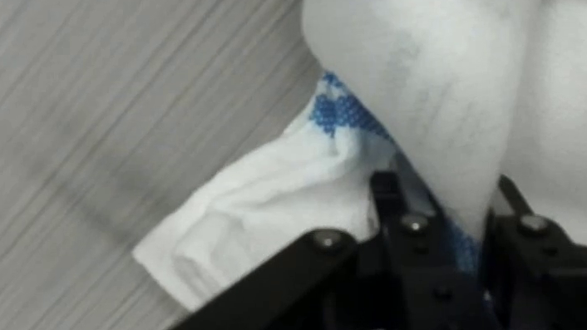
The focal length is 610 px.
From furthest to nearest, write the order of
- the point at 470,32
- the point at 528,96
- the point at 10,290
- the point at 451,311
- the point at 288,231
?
the point at 10,290 → the point at 288,231 → the point at 528,96 → the point at 470,32 → the point at 451,311

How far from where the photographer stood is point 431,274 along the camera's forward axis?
0.344 feet

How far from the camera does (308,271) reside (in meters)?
0.111

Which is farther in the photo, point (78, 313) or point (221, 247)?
point (78, 313)

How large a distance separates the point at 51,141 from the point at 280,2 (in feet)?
0.271

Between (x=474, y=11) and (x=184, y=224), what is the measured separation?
0.109 meters

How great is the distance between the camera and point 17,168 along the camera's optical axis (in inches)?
7.66

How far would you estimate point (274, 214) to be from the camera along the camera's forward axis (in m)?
0.182

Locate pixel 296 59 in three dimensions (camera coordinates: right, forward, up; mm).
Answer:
(1, 177, 31)

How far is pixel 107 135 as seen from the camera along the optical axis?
189 millimetres

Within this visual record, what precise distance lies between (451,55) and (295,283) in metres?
0.060

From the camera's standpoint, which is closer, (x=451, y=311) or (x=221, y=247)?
(x=451, y=311)

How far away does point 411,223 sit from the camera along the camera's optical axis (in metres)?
0.130

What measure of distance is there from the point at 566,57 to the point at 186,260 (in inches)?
4.87

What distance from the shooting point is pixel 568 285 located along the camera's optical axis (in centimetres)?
10.2

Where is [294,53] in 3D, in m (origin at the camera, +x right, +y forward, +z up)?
(0.000, 0.177, 0.033)

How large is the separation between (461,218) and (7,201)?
0.141 meters

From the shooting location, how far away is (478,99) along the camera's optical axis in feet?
0.431

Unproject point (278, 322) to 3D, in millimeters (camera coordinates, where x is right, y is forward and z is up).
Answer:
(-2, 99, -25)

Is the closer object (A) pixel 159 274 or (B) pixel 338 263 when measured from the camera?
(B) pixel 338 263

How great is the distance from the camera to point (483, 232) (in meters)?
0.142

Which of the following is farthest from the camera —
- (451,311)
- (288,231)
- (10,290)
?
(10,290)
